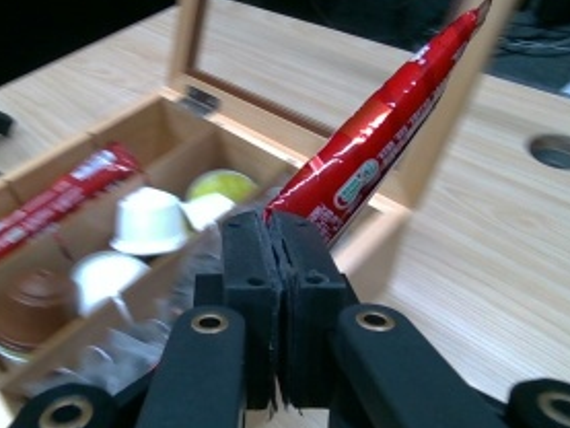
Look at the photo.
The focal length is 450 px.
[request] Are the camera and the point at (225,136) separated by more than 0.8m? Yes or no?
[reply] no
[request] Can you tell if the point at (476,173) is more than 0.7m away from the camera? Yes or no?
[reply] no
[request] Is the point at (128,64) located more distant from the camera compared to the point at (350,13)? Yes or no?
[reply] no
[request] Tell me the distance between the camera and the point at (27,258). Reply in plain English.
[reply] That's 0.248m.
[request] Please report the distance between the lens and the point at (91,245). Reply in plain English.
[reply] 0.282m from the camera.
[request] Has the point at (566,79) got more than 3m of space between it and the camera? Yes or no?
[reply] no
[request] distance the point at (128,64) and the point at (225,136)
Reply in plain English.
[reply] About 0.302m apart.
